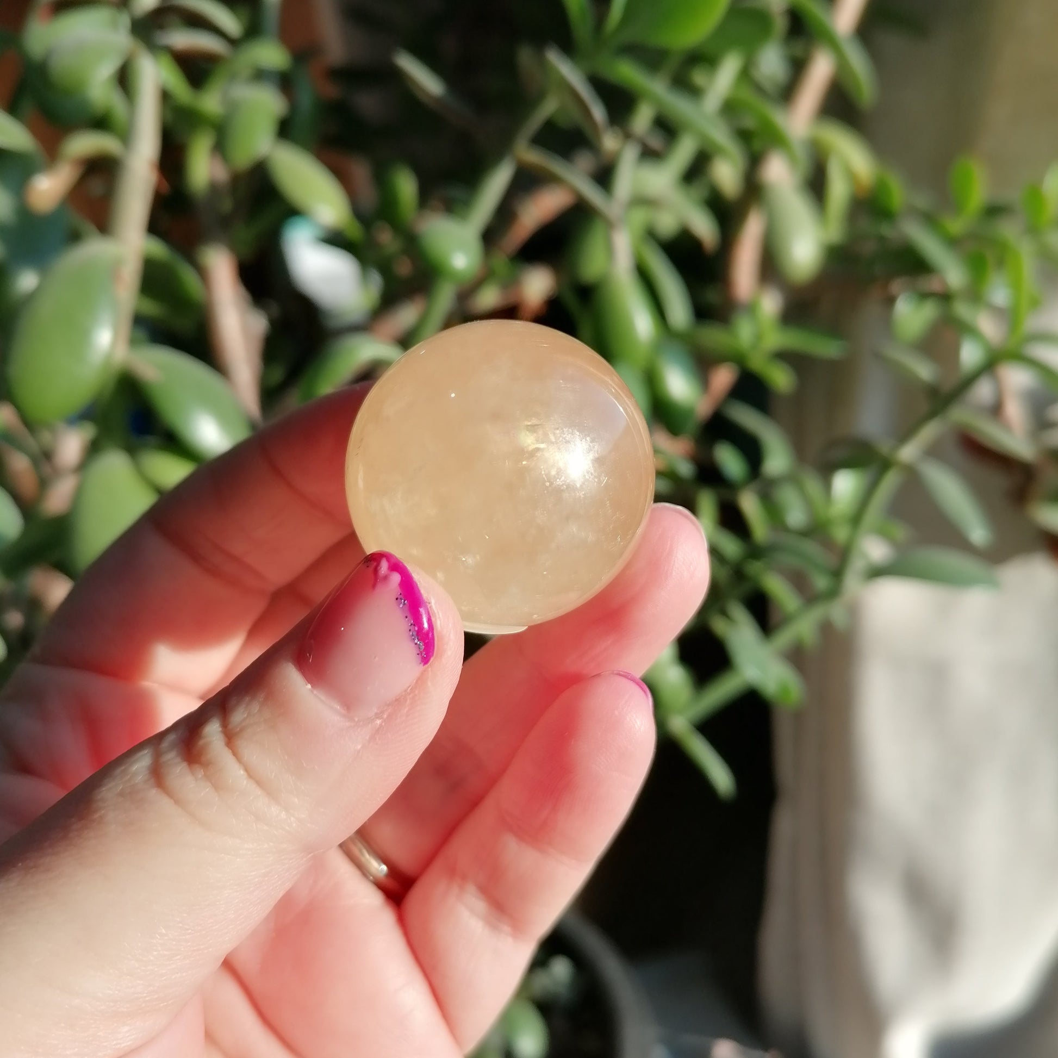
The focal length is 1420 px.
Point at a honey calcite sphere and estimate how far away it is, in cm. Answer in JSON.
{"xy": [503, 470], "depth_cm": 17.2}
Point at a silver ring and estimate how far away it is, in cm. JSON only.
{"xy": [375, 869], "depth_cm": 22.7}
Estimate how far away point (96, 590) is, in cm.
21.1
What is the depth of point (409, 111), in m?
0.284
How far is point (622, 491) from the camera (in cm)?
17.7
